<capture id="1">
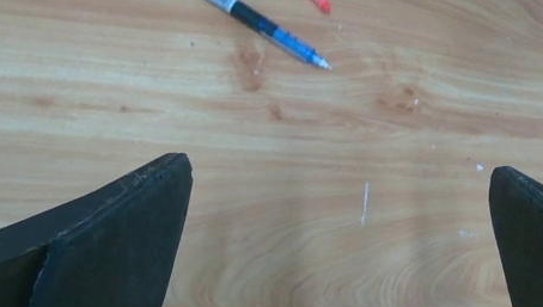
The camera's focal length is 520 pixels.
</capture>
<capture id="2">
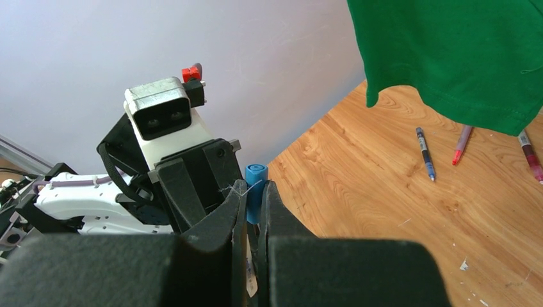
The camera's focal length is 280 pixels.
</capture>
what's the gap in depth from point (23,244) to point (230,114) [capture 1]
18.4cm.

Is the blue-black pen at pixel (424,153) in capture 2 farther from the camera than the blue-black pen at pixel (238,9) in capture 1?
Yes.

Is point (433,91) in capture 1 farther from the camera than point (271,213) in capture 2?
Yes.

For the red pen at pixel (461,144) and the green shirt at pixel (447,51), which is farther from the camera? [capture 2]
The red pen.

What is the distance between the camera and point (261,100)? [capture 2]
71.7cm.

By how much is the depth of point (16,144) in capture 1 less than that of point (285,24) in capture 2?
39.0cm.

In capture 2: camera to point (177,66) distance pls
63.5cm.

